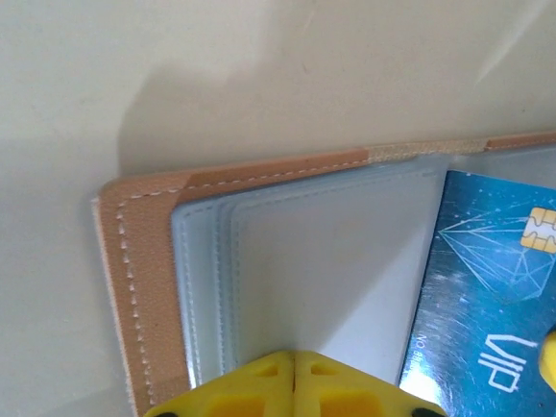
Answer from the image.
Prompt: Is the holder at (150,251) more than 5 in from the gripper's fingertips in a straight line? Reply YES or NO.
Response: NO

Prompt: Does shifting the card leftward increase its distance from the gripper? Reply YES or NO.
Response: NO

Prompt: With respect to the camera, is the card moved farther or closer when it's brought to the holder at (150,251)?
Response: closer

